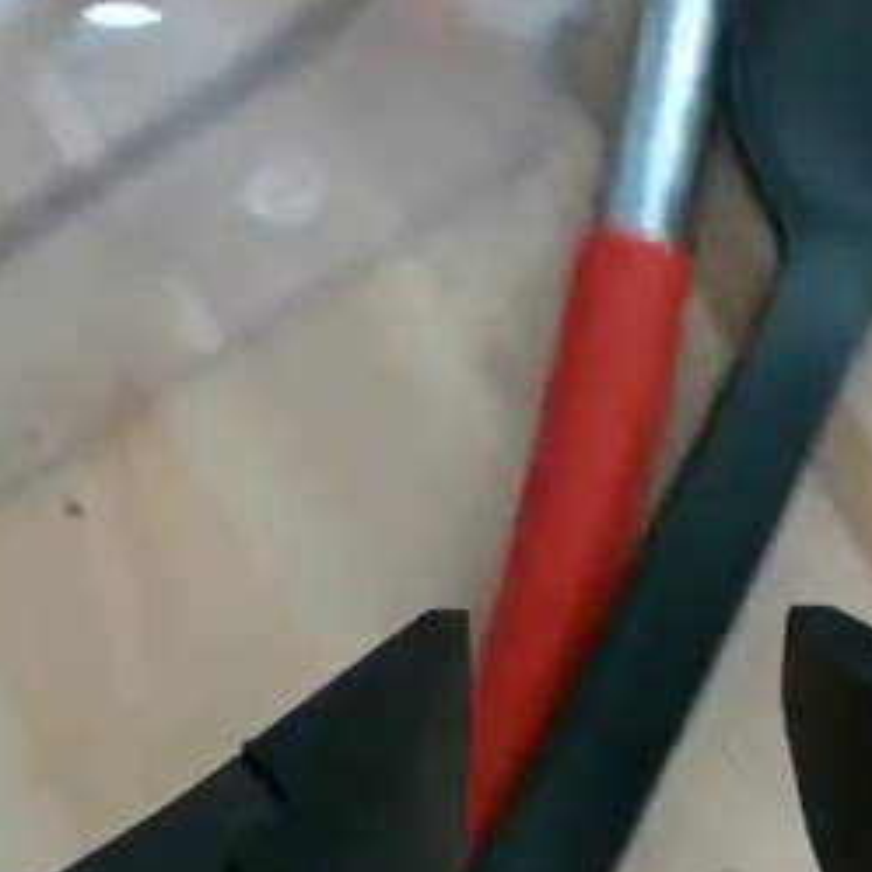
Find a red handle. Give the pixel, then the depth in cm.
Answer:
(583, 450), 17.4 centimeters
